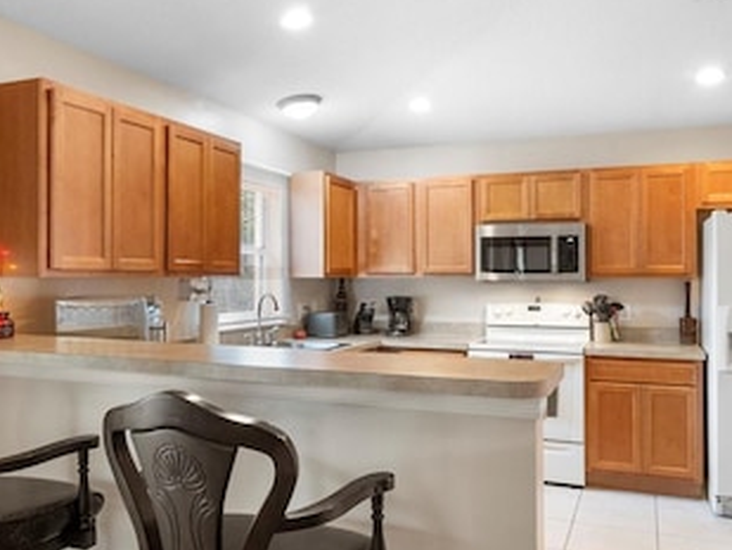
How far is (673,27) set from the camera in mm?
3623

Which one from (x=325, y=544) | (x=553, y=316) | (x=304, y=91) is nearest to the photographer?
(x=325, y=544)

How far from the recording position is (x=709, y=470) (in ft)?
13.9

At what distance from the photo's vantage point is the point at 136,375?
2135 millimetres

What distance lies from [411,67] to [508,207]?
1.46 m

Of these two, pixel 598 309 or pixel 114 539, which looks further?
pixel 598 309

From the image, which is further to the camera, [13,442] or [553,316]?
[553,316]

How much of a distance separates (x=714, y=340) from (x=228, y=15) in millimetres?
3189

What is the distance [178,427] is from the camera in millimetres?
1273

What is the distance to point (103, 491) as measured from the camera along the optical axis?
223 centimetres

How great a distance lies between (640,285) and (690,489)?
151 centimetres

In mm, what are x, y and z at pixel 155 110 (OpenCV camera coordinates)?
(-1099, -844, 3798)

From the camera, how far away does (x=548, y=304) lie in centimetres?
534

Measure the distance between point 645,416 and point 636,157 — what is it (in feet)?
6.11

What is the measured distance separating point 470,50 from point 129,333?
2341 millimetres

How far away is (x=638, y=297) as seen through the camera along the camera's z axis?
5102 millimetres

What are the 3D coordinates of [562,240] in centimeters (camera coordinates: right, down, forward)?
(137, -22, 492)

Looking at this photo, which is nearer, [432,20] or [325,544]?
[325,544]

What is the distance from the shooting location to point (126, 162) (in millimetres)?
3095

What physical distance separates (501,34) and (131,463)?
10.2ft

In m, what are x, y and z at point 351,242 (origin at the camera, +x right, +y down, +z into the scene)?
(-0.10, -0.22, 5.40)

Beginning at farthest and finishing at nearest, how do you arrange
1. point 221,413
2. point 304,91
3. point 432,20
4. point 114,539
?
point 304,91, point 432,20, point 114,539, point 221,413

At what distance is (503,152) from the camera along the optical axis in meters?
5.47
